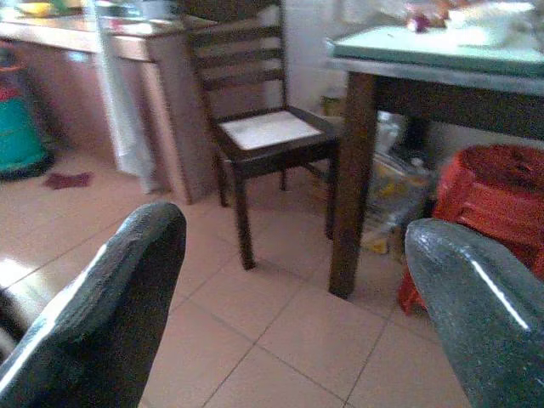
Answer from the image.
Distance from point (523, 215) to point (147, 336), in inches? About 31.6 inches apart.
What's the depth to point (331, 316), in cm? 98.3 centimeters, roughly.
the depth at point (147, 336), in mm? It's about 75 millimeters away.
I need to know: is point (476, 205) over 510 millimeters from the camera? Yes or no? yes
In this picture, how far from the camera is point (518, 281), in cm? Roughly 6.5 centimeters from the viewpoint.
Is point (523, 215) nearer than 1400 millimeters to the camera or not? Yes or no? yes
